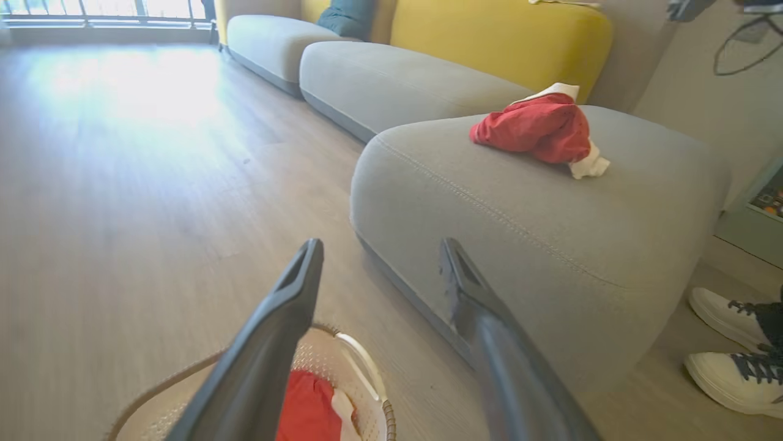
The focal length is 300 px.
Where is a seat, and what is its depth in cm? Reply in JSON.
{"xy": [520, 233], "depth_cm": 40.1}
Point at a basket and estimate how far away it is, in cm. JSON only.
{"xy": [361, 361], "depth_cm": 40.8}
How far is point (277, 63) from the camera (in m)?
1.717
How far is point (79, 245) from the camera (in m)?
0.700
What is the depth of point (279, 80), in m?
1.769
